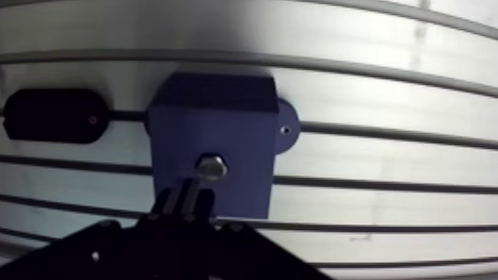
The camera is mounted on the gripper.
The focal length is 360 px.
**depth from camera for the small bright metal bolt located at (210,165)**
8 in

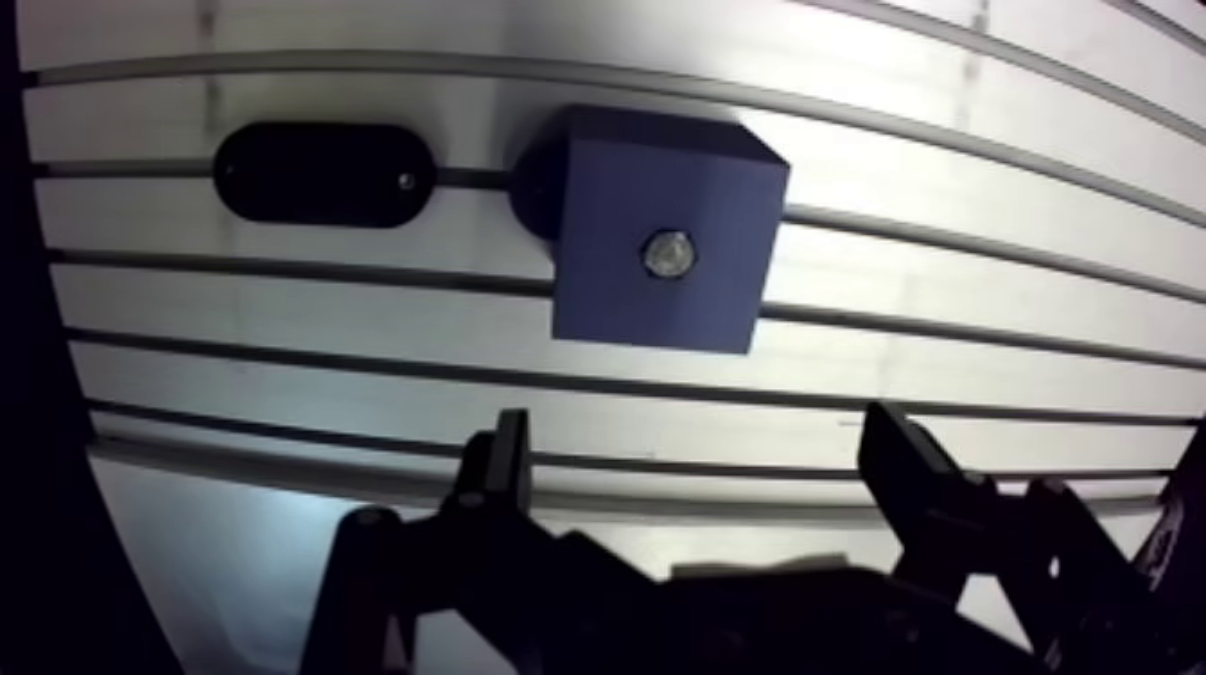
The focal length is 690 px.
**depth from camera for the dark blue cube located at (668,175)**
9 in

